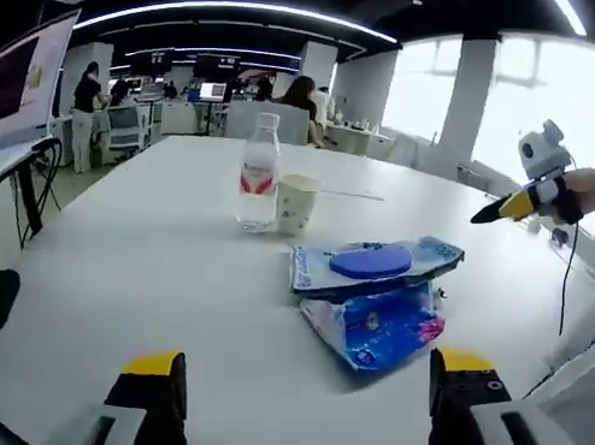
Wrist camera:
Before I do anything, I need to know how wide the paper cup @ <298, 190> is. In centimetres, please. Roughly is fine.

5 centimetres

